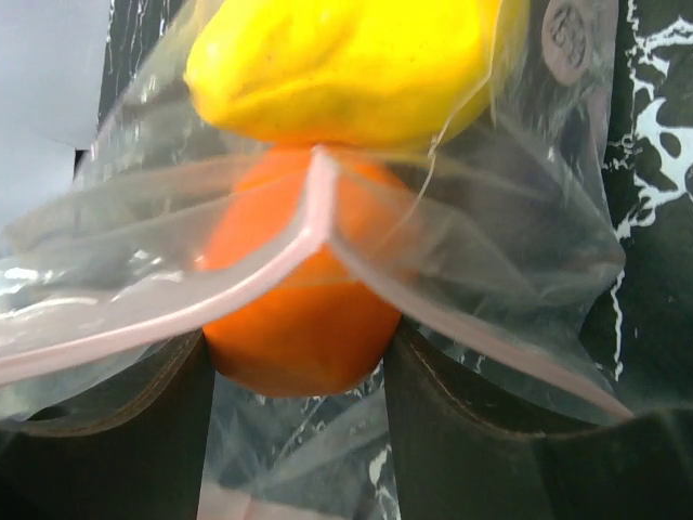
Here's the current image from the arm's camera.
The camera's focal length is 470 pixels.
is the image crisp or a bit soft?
It's a bit soft and blurry, with some glare on the clear plastic.

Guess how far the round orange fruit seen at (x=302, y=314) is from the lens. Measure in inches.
4.3 in

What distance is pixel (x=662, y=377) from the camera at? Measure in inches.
7.1 in

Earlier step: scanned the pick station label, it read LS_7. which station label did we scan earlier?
The scanned station label was LS_7.

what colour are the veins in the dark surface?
White

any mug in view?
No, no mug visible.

